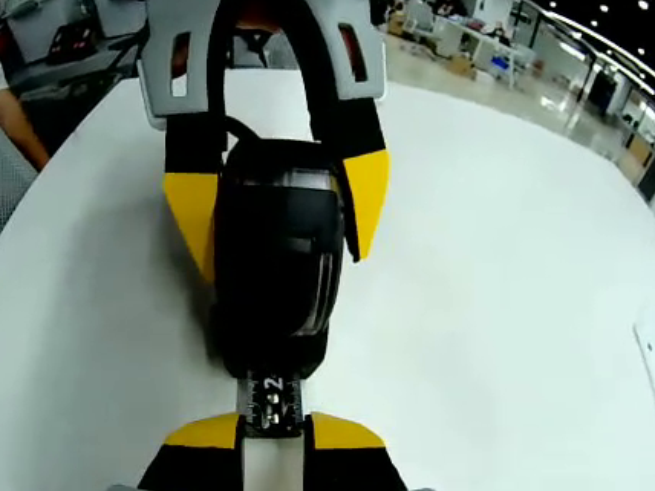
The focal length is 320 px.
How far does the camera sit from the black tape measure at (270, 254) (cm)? 10.2 centimeters
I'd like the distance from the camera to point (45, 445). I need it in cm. 8.3 centimeters
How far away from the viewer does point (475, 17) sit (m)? 3.534 meters
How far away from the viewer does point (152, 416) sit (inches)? 4.4 inches
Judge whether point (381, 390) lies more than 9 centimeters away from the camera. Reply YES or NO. YES
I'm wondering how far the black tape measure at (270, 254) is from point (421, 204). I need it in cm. 16.1 centimeters
